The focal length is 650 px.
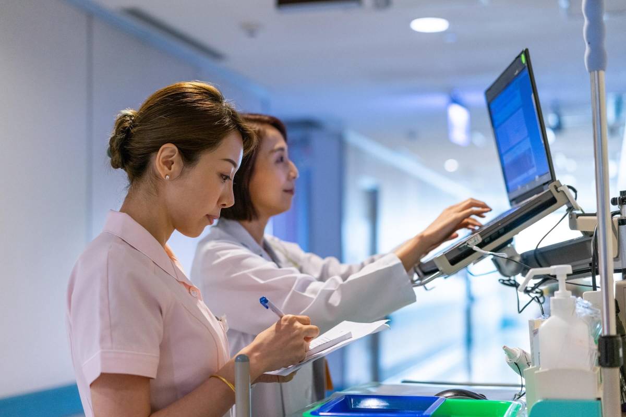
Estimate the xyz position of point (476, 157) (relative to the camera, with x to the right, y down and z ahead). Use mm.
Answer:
(2432, -756, 9711)

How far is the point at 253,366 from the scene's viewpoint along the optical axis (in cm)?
120

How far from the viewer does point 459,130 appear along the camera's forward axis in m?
5.40

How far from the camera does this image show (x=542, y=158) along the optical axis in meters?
1.58

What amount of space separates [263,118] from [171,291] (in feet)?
3.50

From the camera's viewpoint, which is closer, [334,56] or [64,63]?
[64,63]

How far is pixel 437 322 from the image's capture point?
511 inches

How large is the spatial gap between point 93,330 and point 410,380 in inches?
46.6

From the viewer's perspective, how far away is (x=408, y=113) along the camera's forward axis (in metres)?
6.59

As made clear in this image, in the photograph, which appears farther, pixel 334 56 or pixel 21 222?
pixel 334 56

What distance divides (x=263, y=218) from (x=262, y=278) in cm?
38

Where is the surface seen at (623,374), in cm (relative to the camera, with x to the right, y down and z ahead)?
(60, 32, 127)

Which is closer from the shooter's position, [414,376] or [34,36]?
[34,36]

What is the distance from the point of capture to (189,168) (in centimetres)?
127

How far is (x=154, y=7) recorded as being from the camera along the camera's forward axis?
3.63 m

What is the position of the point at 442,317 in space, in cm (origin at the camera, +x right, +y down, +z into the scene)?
(267, 225, 1353)

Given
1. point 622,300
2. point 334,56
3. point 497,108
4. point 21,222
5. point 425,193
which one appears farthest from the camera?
point 425,193

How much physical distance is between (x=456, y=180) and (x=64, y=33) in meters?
10.3

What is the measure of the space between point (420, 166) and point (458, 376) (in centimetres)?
451

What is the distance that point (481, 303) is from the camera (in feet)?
44.3

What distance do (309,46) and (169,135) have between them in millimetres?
3339

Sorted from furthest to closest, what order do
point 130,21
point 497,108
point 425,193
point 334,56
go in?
point 425,193 > point 334,56 > point 130,21 > point 497,108

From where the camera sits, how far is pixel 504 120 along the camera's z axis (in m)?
1.91
